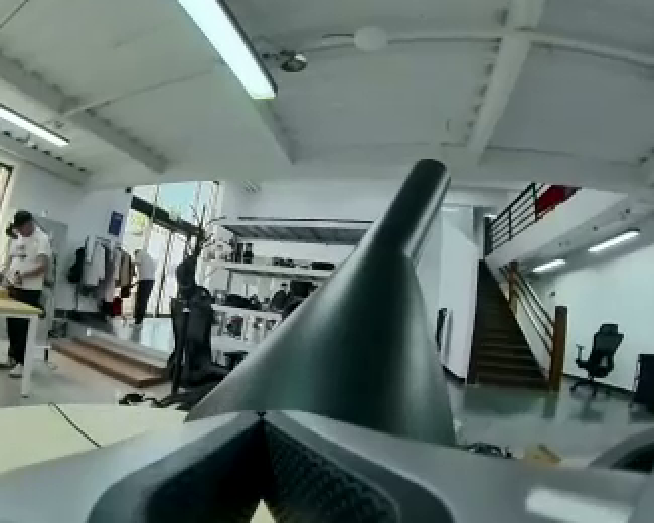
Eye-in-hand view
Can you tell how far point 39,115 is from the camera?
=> 1.90 m.
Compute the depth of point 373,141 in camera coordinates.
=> 2.77 m.
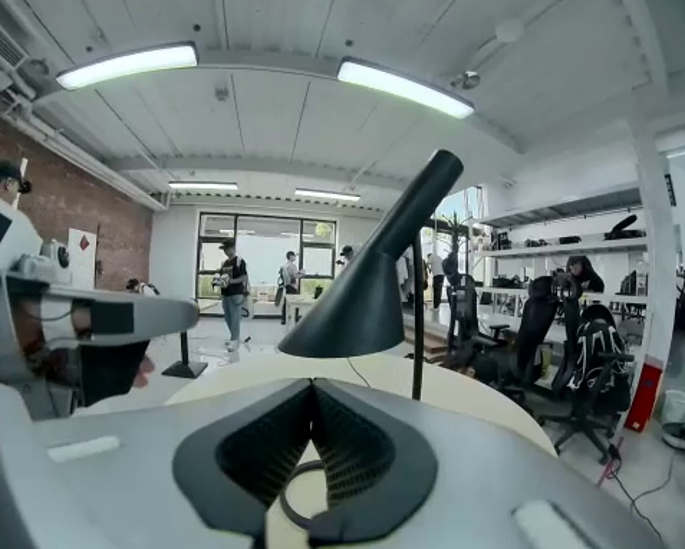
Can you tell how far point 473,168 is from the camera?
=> 2.60 m.
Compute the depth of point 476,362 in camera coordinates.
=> 1.12 m.
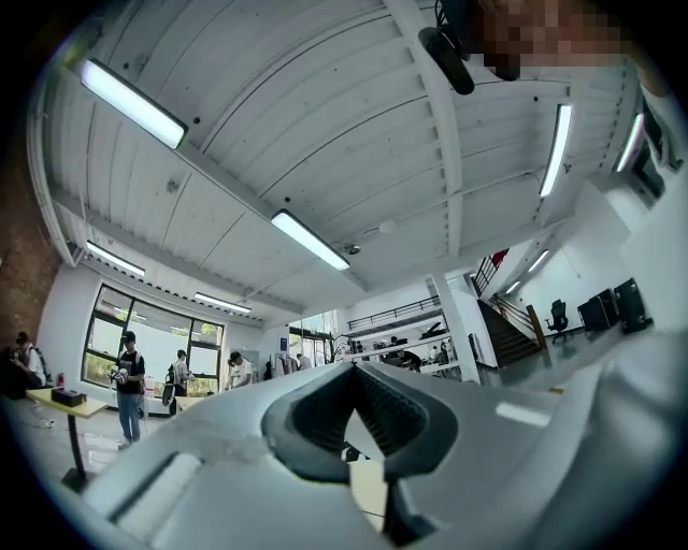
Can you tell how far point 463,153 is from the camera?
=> 1.09 m.
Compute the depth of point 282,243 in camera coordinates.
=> 1.88 m.
